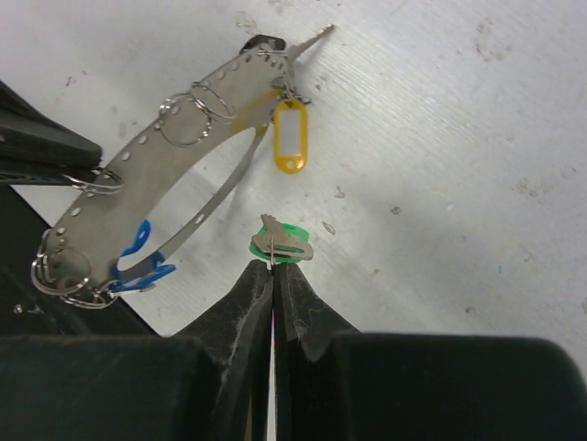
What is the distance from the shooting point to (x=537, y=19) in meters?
0.23

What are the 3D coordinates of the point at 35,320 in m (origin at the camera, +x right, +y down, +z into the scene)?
(-0.227, 0.088, 0.340)

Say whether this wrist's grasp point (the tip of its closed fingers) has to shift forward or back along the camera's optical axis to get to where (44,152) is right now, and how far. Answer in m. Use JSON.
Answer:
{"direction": "back", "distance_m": 0.018}

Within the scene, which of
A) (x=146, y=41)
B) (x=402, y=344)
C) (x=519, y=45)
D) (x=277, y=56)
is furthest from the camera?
(x=146, y=41)

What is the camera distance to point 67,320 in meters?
0.33

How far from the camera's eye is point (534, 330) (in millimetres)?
245

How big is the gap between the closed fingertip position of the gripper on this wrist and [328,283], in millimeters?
131

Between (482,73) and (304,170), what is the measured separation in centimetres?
12.1

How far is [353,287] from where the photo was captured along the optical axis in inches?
10.61

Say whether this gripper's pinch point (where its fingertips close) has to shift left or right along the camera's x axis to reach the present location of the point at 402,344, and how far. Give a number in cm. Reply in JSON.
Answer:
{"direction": "right", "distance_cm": 1.7}

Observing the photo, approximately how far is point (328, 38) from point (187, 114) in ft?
0.43

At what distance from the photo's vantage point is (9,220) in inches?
13.19

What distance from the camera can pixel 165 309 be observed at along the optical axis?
0.31 m

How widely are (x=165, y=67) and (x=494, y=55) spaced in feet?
0.71

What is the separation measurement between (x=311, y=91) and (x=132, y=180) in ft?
0.47

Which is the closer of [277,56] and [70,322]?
[277,56]

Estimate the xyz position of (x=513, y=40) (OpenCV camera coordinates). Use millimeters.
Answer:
(126, -103, 230)

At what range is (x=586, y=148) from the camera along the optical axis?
0.23 m

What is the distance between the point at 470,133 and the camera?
241 millimetres

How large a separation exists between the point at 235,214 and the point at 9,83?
22.8 cm

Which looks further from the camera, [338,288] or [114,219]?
[338,288]

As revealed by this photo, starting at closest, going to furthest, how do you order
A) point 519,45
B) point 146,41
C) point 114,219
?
point 114,219 < point 519,45 < point 146,41

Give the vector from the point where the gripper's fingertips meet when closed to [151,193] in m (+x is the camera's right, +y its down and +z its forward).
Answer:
(-0.055, -0.030, 0.026)

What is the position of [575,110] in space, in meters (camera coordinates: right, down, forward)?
(0.159, -0.062, 0.227)

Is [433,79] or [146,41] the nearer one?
[433,79]

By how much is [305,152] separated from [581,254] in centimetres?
17.5

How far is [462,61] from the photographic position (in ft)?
0.78
